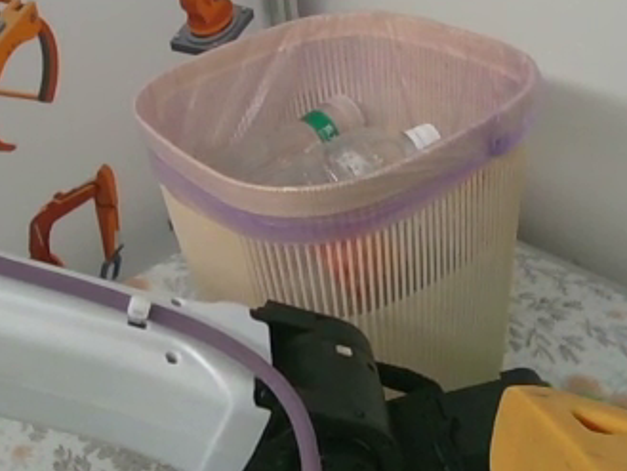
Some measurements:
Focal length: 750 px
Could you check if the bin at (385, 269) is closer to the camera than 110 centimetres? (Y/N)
Y
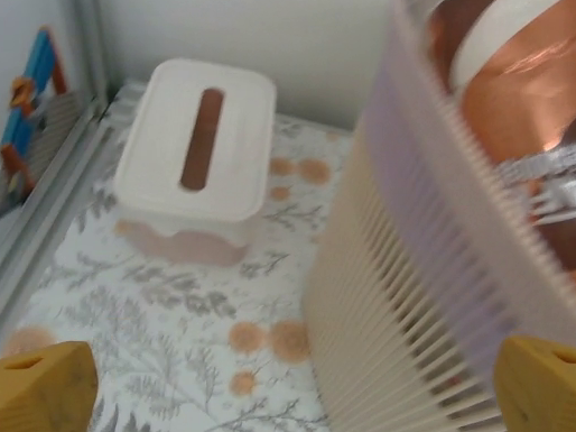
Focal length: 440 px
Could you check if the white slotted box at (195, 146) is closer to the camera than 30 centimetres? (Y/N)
N
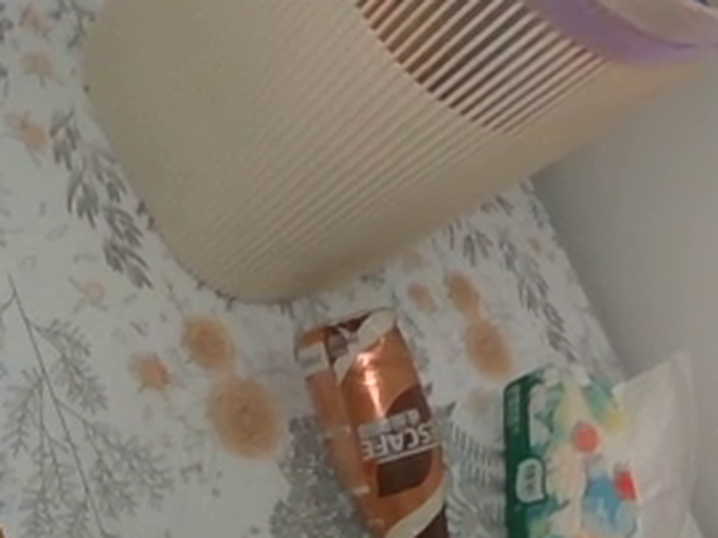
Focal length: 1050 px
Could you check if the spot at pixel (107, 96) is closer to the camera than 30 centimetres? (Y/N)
N
